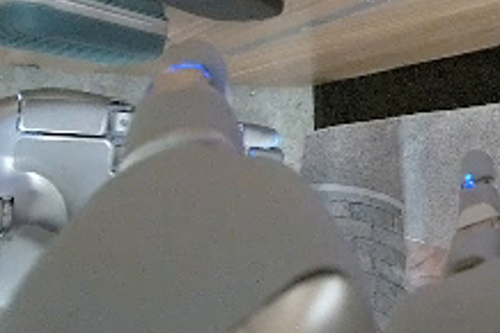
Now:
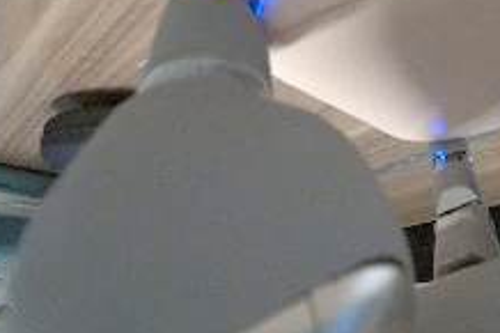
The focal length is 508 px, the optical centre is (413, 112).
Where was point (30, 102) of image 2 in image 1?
out of view
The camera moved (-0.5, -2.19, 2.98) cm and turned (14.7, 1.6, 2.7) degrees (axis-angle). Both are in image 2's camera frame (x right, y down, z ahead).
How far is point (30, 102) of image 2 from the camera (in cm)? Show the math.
In image 1: out of view, so can't triangulate
Depth ≈ 24.2 cm
